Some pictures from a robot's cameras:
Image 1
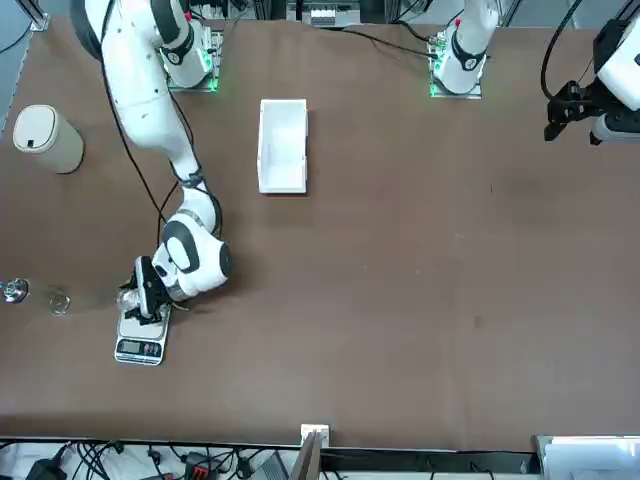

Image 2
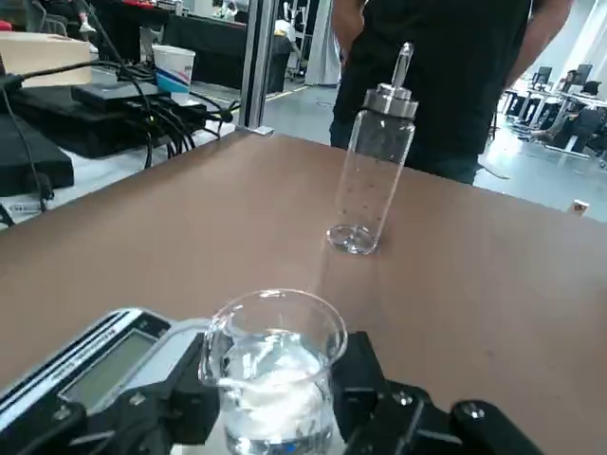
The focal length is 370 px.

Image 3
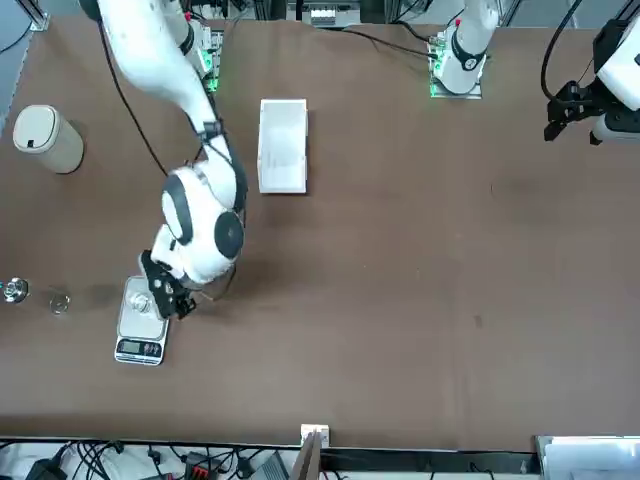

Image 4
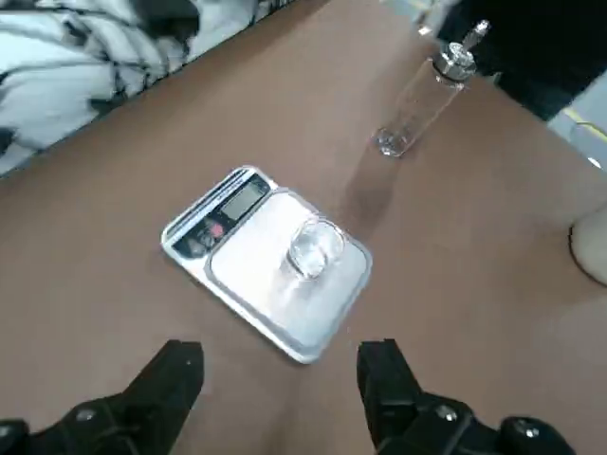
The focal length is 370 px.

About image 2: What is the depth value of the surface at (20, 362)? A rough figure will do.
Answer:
22 centimeters
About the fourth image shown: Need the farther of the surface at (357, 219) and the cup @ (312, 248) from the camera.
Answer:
the surface at (357, 219)
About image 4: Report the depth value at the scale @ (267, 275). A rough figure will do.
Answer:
38 centimeters
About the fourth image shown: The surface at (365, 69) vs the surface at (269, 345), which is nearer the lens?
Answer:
the surface at (269, 345)
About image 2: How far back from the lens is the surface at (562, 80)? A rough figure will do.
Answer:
462 centimeters
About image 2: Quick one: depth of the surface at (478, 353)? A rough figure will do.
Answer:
30 centimeters
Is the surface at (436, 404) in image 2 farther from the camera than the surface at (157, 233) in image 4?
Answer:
no
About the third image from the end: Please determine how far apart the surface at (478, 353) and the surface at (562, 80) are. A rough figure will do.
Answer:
570 centimeters
